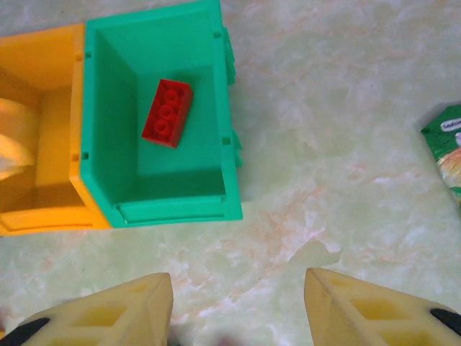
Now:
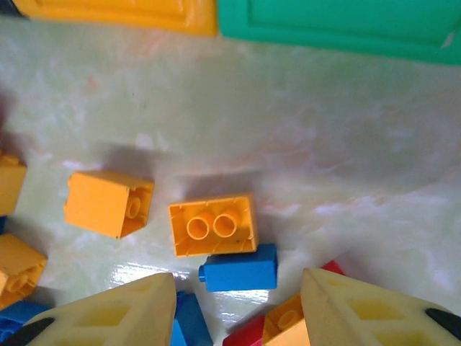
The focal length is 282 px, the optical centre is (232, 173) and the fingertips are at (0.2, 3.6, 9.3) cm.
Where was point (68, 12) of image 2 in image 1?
[27, 231]
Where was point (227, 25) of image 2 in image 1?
[115, 224]
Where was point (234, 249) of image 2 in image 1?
out of view
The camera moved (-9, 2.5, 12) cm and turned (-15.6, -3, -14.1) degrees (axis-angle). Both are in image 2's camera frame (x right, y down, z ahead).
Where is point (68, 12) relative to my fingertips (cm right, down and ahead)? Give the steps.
In image 1: (27, 231)
Lens distortion: small
Corrected for the turn = (27, 231) rotated by (15.6, 3, 14.1) degrees = (49, 105)
Shift in y = 105 - 12 = 93 px
Pixels from centre = 105 - 173 = -68 px
Depth = (focal length · move down - pixels from centre · move ahead) / shift = (282 · 2.5 - (-68) · 12) / 93 = (705 - (-816)) / 93 = 1521 / 93 = 16.4 cm
Right of the camera ≈ -9.8 cm
Down from the camera ≈ -9.5 cm
Offset = (right, down, depth) - fingertips = (-9.8, -9.5, 16.4) - (0.2, 3.6, 9.3) = (-10.0, -13.1, 7.1) cm
Between the fingers? no
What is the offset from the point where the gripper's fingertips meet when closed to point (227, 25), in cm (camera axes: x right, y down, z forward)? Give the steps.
In image 1: (115, 224)
Lens distortion: small
Corrected for the turn = (115, 224) rotated by (15.6, 3, 14.1) degrees = (132, 119)
Shift in x = 132 - 227 = -95 px
Pixels from centre = 132 - 232 = -100 px
Depth = (focal length · move right - pixels from centre · move ahead) / shift = (282 · (-9) - (-100) · 12) / (-95) = (-2538 - (-1200)) / (-95) = -1338 / (-95) = 14.1 cm
Right of the camera = (x - centre x) · depth / focal length = (227 - 232) · 14.1 / 282 = -0.2 cm
Down from the camera = (y - centre y) · depth / focal length = (25 - 173) · 14.1 / 282 = -7.4 cm
Offset = (right, down, depth) - fingertips = (-0.2, -7.4, 14.1) - (0.2, 3.6, 9.3) = (-0.4, -11.0, 4.8) cm
Between the fingers? no
